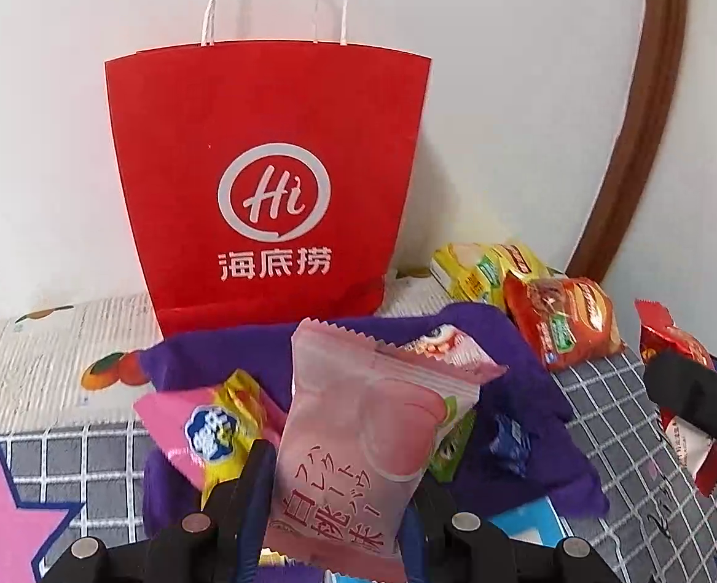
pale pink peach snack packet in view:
YES
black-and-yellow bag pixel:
Not visible
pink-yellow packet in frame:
YES
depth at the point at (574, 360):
38.6 centimeters
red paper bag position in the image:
(268, 174)
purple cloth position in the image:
(508, 395)
